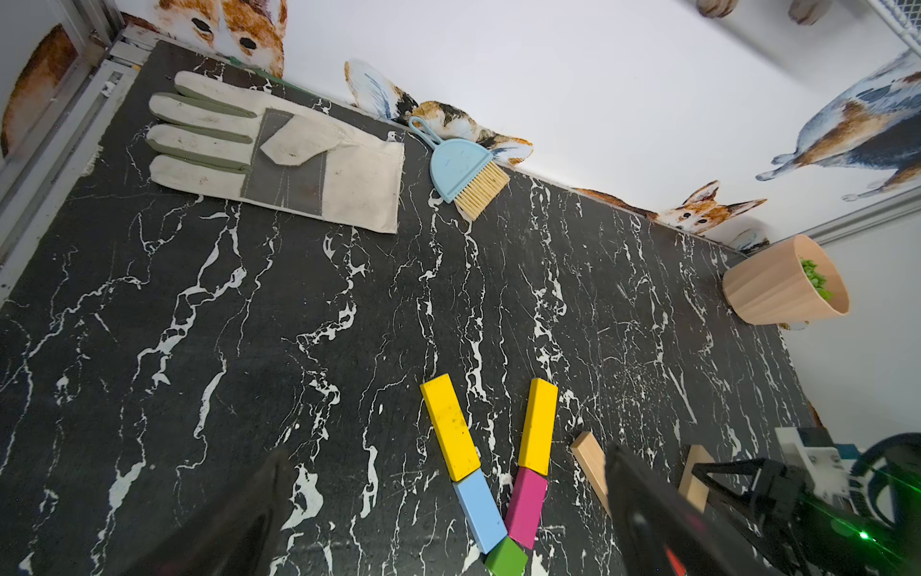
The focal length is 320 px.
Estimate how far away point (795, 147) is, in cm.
49.0
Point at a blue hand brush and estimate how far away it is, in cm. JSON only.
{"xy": [468, 178], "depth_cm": 44.8}
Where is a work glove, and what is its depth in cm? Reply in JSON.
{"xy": [244, 147], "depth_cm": 34.0}
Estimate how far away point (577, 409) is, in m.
0.396
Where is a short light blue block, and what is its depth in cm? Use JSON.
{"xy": [484, 519], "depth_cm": 29.7}
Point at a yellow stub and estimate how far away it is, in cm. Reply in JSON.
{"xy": [449, 423], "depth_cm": 31.6}
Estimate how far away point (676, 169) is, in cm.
53.1
